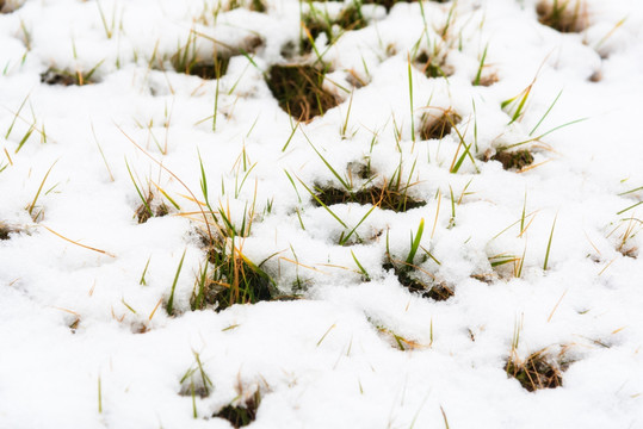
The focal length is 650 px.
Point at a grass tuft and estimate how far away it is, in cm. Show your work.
Pixel: (301, 91)
Edge pixels: (269, 70), (328, 109)
Size in pixels = √((328 - 269)² + (109 - 70)²) = 71 px
Physical size ≈ 9.3 cm
Depth = focal length × physical size / size in pixels = 650 × 9.3 / 71 = 85.1 cm
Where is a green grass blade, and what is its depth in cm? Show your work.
Pixel: (174, 287)
Edge pixels: (168, 314), (185, 249)
Size in pixels = √((185 - 168)² + (314 - 249)²) = 67 px
Physical size ≈ 6.3 cm
Depth = focal length × physical size / size in pixels = 650 × 6.3 / 67 = 61.1 cm
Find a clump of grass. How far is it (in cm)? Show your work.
Pixel: (371, 196)
Edge pixels: (316, 194), (425, 201)
Size in pixels = √((425 - 316)² + (201 - 194)²) = 109 px
Physical size ≈ 12.1 cm
Depth = focal length × physical size / size in pixels = 650 × 12.1 / 109 = 72.2 cm
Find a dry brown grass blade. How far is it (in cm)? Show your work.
Pixel: (76, 242)
Edge pixels: (38, 225), (115, 256)
Size in pixels = √((115 - 38)² + (256 - 225)²) = 83 px
Physical size ≈ 8.0 cm
Depth = focal length × physical size / size in pixels = 650 × 8.0 / 83 = 62.7 cm
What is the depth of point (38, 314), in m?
0.595
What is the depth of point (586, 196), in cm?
72.4
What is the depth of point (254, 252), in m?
0.651
